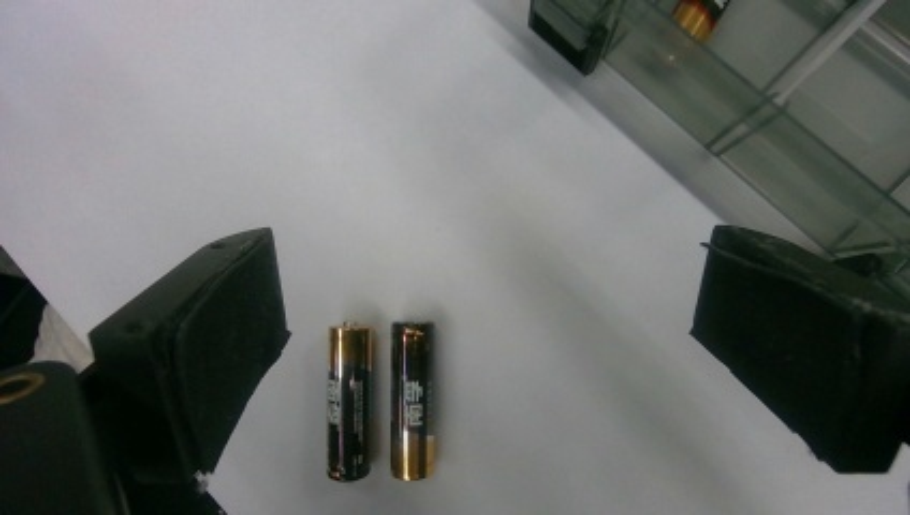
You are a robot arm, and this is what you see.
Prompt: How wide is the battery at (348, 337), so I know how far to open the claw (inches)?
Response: 0.5 inches

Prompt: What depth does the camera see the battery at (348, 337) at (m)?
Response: 0.149 metres

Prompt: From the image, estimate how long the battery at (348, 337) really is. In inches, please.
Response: 1.9 inches

